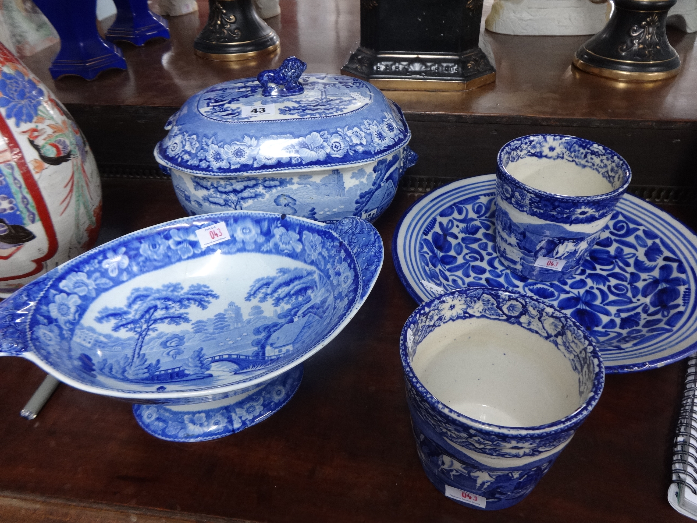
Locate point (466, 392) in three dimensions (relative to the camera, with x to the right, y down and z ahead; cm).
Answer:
(10, 11, 45)

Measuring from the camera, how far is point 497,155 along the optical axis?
0.63 metres

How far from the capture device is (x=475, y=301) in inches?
16.1

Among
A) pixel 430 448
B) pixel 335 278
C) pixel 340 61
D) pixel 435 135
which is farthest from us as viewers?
pixel 340 61

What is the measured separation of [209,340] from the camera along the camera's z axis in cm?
52

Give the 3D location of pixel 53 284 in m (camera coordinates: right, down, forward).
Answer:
(-0.28, 0.02, 0.48)

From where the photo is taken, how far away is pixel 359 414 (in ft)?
1.55

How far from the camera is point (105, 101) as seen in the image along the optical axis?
746 mm

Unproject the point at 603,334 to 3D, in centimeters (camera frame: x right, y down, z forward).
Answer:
(25, 7, 51)

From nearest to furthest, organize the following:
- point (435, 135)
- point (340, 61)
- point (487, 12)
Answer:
point (435, 135) < point (340, 61) < point (487, 12)

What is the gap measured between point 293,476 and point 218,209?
31 cm

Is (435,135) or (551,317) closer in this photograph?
(551,317)

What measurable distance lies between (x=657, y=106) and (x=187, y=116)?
61 centimetres

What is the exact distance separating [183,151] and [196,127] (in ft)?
0.10

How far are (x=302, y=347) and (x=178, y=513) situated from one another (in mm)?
162

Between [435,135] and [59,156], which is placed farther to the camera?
[435,135]

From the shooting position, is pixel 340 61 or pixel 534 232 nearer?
pixel 534 232

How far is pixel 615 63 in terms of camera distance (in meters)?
0.78

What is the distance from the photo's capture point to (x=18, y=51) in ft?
3.40

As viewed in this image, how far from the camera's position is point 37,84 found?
0.51 metres

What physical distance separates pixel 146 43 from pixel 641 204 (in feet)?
2.96

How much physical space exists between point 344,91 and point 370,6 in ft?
0.77

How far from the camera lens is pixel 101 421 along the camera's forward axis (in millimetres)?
474
